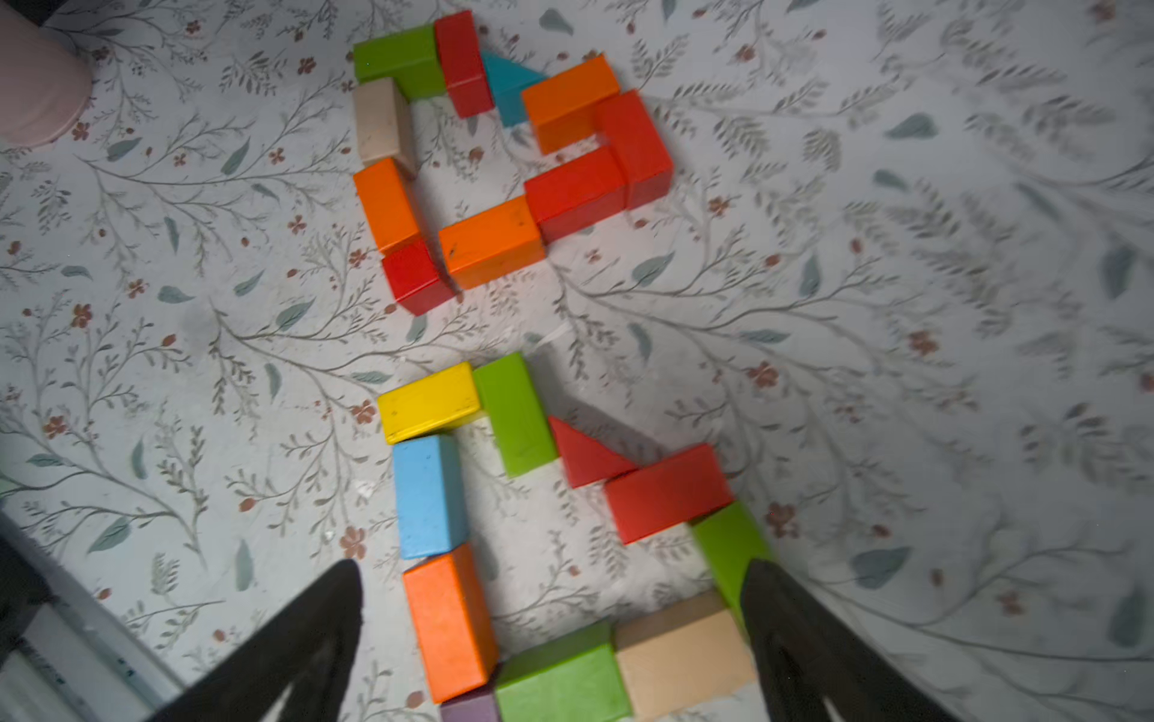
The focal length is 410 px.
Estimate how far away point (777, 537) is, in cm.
22.3
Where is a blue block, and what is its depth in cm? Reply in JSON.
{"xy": [427, 459], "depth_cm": 22.6}
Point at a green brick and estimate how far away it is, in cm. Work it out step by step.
Location: (398, 56)
Opposite edges: (356, 76), (437, 59)
Size in pixels = √((437 - 356)² + (76 - 59)²) = 83 px
True size ≈ 6.0 cm
Depth = focal length × true size / size in pixels = 410 × 6.0 / 83 = 29.6 cm
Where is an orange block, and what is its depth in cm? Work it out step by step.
Location: (442, 585)
Opposite edges: (416, 631), (488, 613)
Size in pixels = √((488 - 416)² + (631 - 613)²) = 74 px
True size ≈ 3.7 cm
Depth = focal length × true size / size in pixels = 410 × 3.7 / 74 = 20.5 cm
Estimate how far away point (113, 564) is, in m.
0.260
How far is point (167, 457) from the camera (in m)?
0.273
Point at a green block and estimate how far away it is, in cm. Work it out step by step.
Location: (511, 402)
Opposite edges: (491, 423), (540, 405)
Size in pixels = √((540 - 491)² + (423 - 405)²) = 52 px
True size ≈ 2.9 cm
Depth = focal length × true size / size in pixels = 410 × 2.9 / 52 = 22.9 cm
